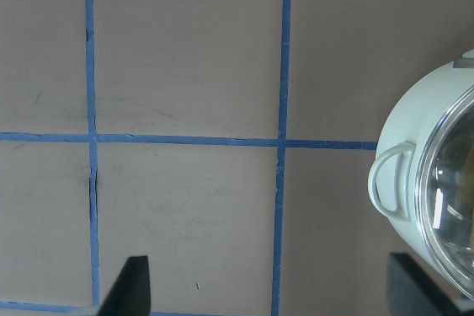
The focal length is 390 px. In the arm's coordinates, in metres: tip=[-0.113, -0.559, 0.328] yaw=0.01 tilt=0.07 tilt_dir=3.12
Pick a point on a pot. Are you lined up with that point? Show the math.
Pot: at (409, 191)
Going straight down, the gripper lands at: (262, 142)
Offset right in the image ~ 0.130 m
Offset up in the image ~ -0.024 m
Image right, in the arm's axes = (cos(yaw), sin(yaw)) = (cos(0.01), sin(0.01)) = (1.000, 0.010)
Image up, in the arm's axes = (-sin(yaw), cos(yaw)) = (-0.010, 1.000)
Move = offset right * image right + offset up * image up = 0.130 * (1.000, 0.010) + (-0.024) * (-0.010, 1.000) = (0.130, -0.023) m
Goal = tip + move = (-0.113, -0.559) + (0.130, -0.023) = (0.017, -0.582) m
Length of the move = sqrt(0.130**2 + (-0.023)**2) = 0.132 m
Lined up (within 0.02 m)? 0.132 >= 0.02, so no
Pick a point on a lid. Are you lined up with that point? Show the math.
Lid: at (460, 177)
Going straight down, the gripper lands at: (262, 142)
Offset right in the image ~ 0.221 m
Offset up in the image ~ -0.034 m
Image right, in the arm's axes = (cos(yaw), sin(yaw)) = (cos(0.01), sin(0.01)) = (1.000, 0.010)
Image up, in the arm's axes = (-sin(yaw), cos(yaw)) = (-0.010, 1.000)
Move = offset right * image right + offset up * image up = 0.221 * (1.000, 0.010) + (-0.034) * (-0.010, 1.000) = (0.221, -0.032) m
Goal = tip + move = (-0.113, -0.559) + (0.221, -0.032) = (0.108, -0.591) m
Length of the move = sqrt(0.221**2 + (-0.032)**2) = 0.223 m
Lined up (within 0.02 m)? 0.223 >= 0.02, so no
